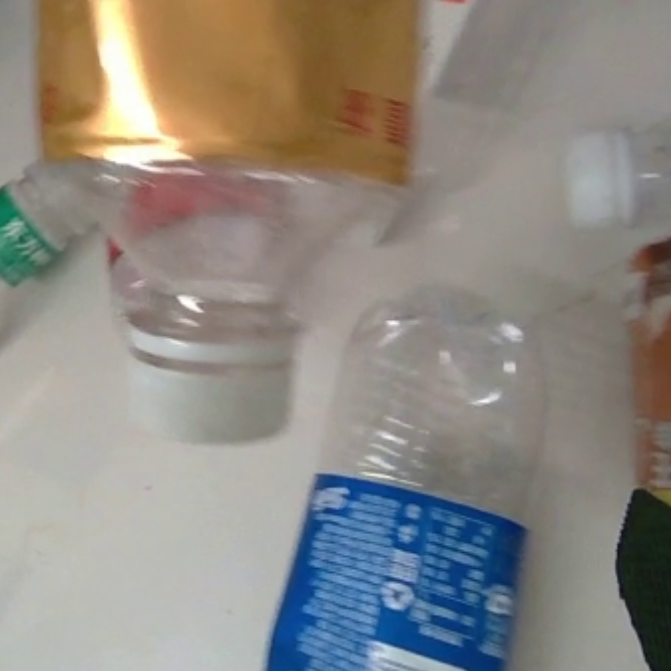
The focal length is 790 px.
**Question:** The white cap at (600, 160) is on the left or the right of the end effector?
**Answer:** right

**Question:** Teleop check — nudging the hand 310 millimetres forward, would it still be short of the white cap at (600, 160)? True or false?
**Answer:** False

